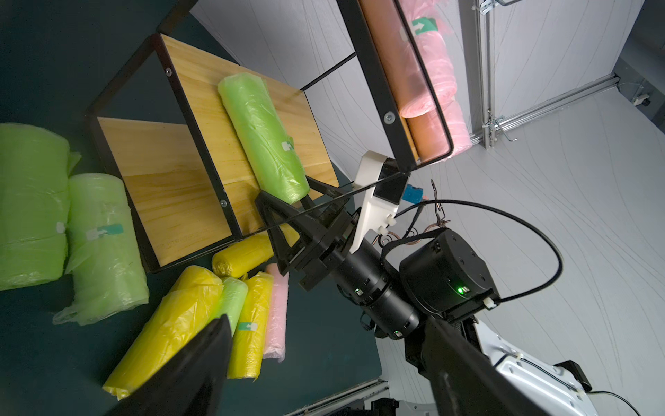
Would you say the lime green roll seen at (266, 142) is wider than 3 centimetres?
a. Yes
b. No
a.
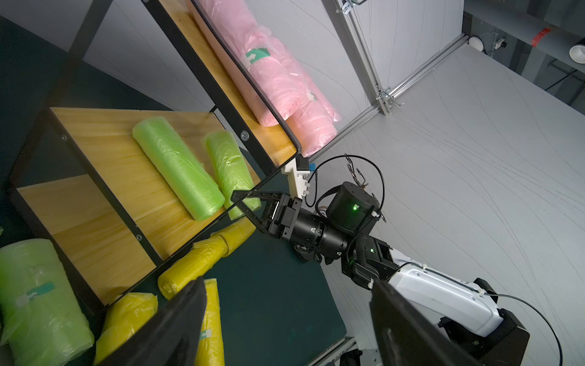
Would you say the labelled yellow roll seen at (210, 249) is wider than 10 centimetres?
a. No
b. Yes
a.
